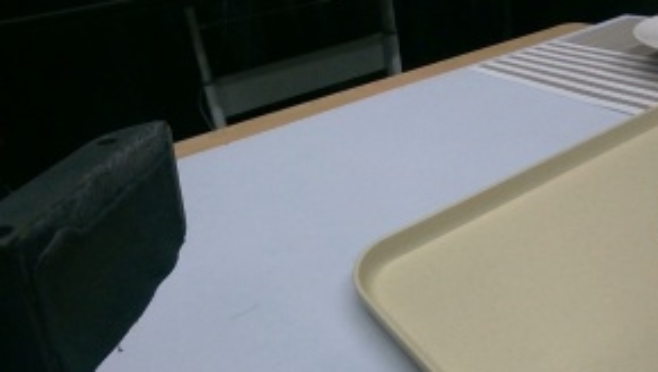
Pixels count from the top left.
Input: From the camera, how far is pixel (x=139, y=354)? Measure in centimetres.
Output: 26.2 centimetres
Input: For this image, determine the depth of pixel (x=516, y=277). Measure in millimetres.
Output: 247 millimetres
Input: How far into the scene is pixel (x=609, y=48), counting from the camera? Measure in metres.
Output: 0.546 metres
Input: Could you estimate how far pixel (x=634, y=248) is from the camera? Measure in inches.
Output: 9.7 inches
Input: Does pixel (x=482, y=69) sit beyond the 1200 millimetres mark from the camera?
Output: No
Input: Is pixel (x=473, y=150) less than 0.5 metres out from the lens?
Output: Yes
